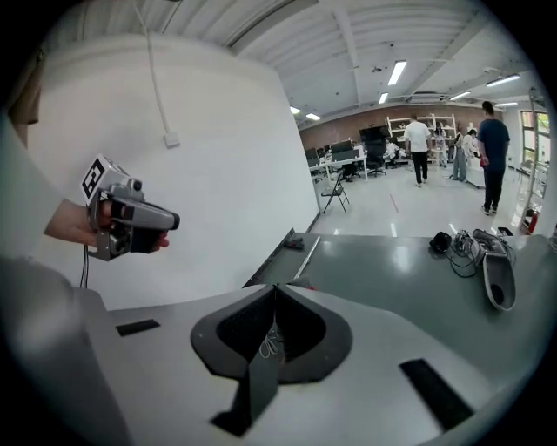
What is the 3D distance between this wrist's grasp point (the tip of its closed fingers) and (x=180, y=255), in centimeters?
88.9

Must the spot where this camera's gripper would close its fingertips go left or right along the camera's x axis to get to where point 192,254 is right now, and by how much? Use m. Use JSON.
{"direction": "left", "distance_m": 0.577}

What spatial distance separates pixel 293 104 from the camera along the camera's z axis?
3.255 meters

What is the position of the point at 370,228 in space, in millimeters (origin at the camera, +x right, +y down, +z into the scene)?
(1373, 133, 1763)

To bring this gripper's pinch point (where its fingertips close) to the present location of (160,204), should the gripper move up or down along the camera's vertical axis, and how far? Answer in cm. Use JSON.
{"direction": "up", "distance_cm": 14.6}

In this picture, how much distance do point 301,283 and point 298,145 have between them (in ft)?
6.713

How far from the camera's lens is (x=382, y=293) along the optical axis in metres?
0.698

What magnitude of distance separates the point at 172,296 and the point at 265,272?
0.858m

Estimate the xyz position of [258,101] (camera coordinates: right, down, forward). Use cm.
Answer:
(-25.8, -140.9, 124.1)

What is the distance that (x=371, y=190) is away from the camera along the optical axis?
2.939m

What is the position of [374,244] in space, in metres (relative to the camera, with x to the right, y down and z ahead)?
(0.931, 0.240, 1.117)

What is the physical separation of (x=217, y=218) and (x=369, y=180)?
440.2 centimetres

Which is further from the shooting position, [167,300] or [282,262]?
[282,262]

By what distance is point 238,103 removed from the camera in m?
1.033

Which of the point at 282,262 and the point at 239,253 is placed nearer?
the point at 239,253

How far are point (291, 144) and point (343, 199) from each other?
1871 millimetres

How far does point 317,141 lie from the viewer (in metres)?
5.023

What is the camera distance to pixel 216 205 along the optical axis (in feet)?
3.039

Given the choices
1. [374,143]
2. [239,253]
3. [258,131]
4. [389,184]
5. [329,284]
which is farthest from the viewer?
[374,143]

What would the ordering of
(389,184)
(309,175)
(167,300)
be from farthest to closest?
(389,184) > (309,175) > (167,300)

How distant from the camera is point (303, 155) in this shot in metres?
2.102

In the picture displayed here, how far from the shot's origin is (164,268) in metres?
0.618

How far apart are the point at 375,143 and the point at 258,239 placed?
17.437ft

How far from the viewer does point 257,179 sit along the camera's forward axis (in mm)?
1262

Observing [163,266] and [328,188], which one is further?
[328,188]

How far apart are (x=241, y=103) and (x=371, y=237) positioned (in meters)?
1.939

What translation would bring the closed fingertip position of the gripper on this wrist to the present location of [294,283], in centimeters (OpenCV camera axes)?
(8.0, 26.2, 50.4)
